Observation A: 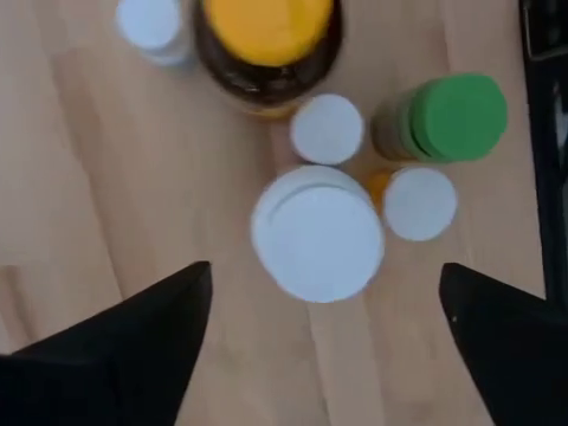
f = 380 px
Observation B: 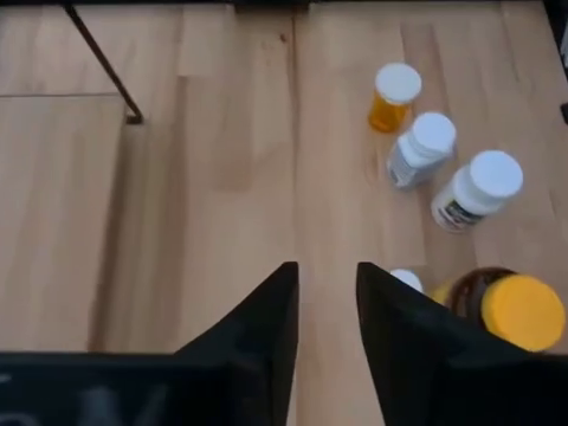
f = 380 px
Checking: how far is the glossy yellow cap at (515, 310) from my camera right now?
23.9 cm.
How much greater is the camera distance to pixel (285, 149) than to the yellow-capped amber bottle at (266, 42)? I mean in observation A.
14.4 cm.
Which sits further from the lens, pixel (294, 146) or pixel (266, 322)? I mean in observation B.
Pixel (294, 146).
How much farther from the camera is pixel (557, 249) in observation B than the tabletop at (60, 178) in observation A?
10.6 cm.
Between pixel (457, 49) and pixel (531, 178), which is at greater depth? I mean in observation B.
Pixel (457, 49).
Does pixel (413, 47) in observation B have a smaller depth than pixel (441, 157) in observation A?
Nope.
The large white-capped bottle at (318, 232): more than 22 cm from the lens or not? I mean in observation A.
Nope.
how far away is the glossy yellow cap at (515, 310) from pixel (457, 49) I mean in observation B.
38.1 cm.
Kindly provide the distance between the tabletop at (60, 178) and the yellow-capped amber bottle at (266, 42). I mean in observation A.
21.3 cm.
